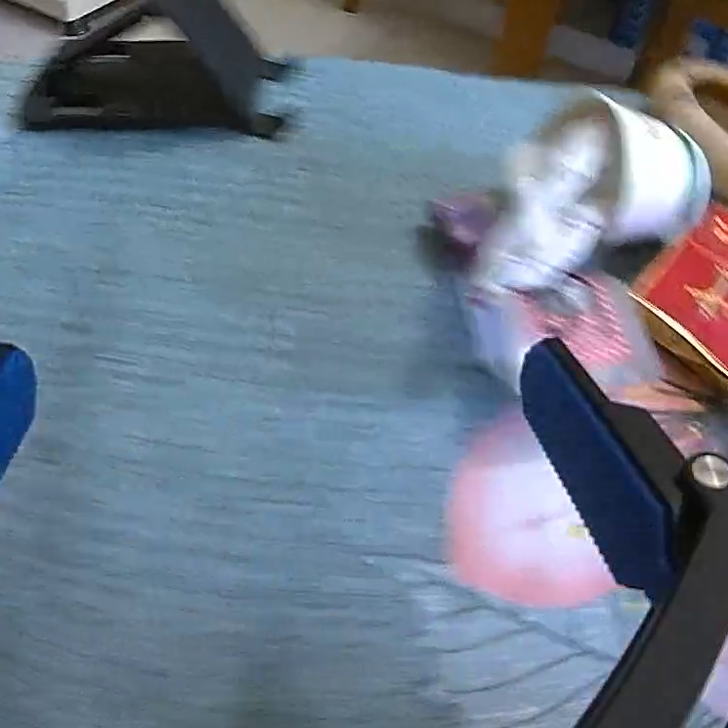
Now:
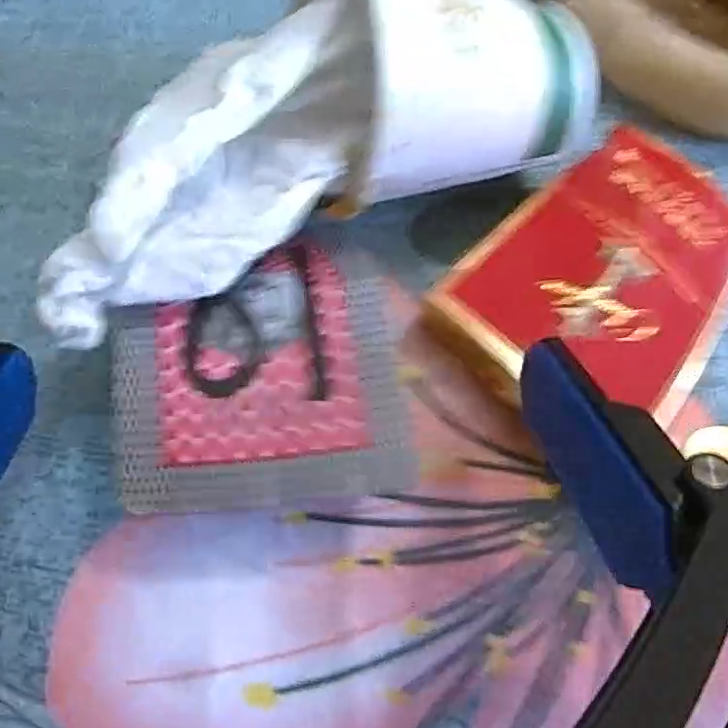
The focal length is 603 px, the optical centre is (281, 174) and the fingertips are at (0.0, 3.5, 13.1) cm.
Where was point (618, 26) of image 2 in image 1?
[710, 144]
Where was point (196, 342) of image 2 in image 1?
[546, 312]
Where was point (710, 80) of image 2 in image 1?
out of view
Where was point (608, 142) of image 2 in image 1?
[710, 215]
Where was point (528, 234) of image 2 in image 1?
[678, 264]
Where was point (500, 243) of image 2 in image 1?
[667, 269]
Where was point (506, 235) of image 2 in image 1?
[669, 264]
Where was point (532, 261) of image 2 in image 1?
[682, 279]
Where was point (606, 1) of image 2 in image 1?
[700, 125]
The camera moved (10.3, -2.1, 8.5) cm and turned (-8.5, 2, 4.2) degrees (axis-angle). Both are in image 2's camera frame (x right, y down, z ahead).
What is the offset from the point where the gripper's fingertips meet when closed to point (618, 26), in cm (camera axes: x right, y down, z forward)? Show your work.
In image 1: (710, 144)
Lens distortion: too large to triangulate
Depth ≈ 18.7 cm
Right of the camera ≈ 12.1 cm
Down from the camera ≈ -5.3 cm
From the fingertips = (right, down, depth) − fingertips = (12.1, -5.3, 18.7) − (0.0, 3.5, 13.1) = (12.1, -8.8, 5.6) cm
Between the fingers? no
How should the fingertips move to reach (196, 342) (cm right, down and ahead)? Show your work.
In image 1: (546, 312)
Lens distortion: too large to triangulate
Depth ≈ 11.4 cm
Right of the camera ≈ -1.7 cm
Down from the camera ≈ 3.3 cm
From the fingertips = (right, down, depth) − fingertips = (-1.7, 3.3, 11.4) − (0.0, 3.5, 13.1) = (-1.7, -0.2, -1.7) cm
Between the fingers? yes
